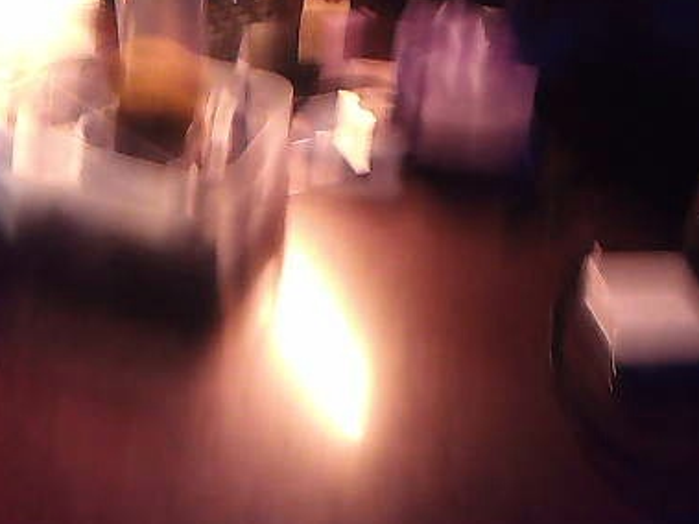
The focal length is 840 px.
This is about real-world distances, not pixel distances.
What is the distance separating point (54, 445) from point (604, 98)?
0.656 meters

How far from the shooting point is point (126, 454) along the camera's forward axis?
1.590 ft

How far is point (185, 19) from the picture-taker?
2.209ft

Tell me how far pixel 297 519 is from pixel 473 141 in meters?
0.373

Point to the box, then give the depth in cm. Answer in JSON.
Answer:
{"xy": [128, 192], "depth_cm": 55.7}

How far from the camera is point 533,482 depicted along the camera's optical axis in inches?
19.11

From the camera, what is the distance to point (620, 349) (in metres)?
0.542

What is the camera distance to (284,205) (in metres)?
0.688

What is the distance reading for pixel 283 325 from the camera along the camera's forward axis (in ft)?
1.912

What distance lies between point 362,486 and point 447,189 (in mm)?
340

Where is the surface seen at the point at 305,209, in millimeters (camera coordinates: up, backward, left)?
(44, -703, 37)

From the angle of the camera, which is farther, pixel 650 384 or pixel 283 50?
pixel 283 50

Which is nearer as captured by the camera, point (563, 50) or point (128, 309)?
point (128, 309)

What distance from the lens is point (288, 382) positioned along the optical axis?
1.766ft

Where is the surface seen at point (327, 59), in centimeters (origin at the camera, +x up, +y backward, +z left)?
(21.1, -87.3, 2.3)

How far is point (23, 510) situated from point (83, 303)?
17.0cm

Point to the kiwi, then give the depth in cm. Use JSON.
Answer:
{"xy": [159, 78], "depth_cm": 60.3}

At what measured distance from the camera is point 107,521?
44.8 centimetres

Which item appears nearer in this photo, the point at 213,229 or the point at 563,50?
the point at 213,229
